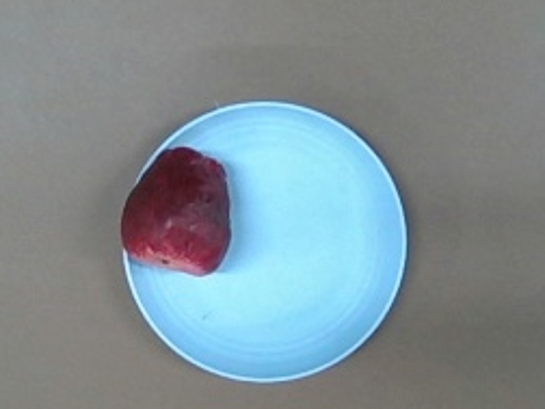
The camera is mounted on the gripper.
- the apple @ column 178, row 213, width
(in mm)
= 69
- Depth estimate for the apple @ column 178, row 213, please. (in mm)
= 538
